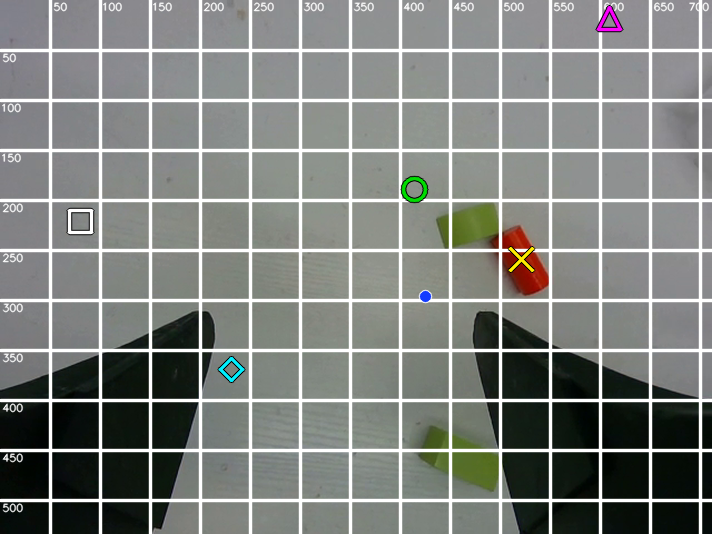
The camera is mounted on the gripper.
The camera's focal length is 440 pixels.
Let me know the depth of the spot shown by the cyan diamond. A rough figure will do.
I'd estimate 280 millimetres.
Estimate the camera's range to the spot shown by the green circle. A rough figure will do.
That's 330 millimetres.
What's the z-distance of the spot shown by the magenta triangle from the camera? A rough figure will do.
About 404 millimetres.
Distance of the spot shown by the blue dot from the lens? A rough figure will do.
Roughly 323 millimetres.
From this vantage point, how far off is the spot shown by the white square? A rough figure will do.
The camera is 265 millimetres from the spot shown by the white square.
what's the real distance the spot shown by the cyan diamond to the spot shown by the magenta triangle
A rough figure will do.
The distance is about 455 millimetres.
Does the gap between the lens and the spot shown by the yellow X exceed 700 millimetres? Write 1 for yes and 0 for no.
0
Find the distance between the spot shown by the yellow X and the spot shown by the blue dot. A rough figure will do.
Roughly 80 millimetres in a straight line.
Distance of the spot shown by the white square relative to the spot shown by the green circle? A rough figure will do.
Roughly 225 millimetres in a straight line.
